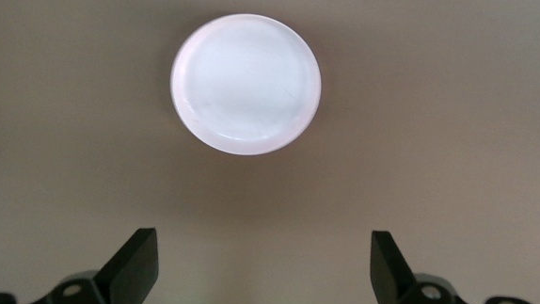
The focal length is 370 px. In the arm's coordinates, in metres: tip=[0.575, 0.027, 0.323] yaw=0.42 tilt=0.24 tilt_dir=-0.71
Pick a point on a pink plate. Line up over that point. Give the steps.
Pink plate: pixel (246, 85)
Where the gripper would land: (253, 72)
Offset right in the image ~ -0.010 m
Offset up in the image ~ -0.017 m
Image right, in the arm's axes = (cos(yaw), sin(yaw)) = (cos(0.42), sin(0.42)) = (0.913, 0.408)
Image up, in the arm's axes = (-sin(yaw), cos(yaw)) = (-0.408, 0.913)
Move = offset right * image right + offset up * image up = -0.010 * (0.913, 0.408) + (-0.017) * (-0.408, 0.913) = (-0.002, -0.020) m
New position = tip + move = (0.575, 0.027) + (-0.002, -0.020) = (0.573, 0.007) m
Distance to move = sqrt((-0.002)**2 + (-0.020)**2) = 0.02010 m
Lined up before the move (within 0.02 m)? 0.02010 >= 0.02, so no
